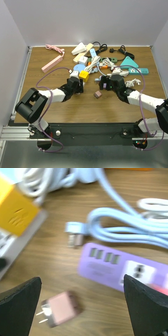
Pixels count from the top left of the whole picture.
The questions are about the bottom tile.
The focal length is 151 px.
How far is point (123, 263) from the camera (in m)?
0.190
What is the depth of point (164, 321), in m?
0.070
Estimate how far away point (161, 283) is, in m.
0.175
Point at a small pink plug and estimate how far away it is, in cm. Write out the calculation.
Pixel: (59, 308)
Endpoints: (45, 315), (78, 300)
Span in pixels = √((78 − 45)² + (315 − 300)²) = 36 px
Physical span ≈ 5.4 cm
Distance from the camera = focal length × physical span ÷ span in pixels = 151 × 5.4 ÷ 36 = 22.7 cm
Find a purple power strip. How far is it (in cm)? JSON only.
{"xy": [135, 270], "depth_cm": 18.5}
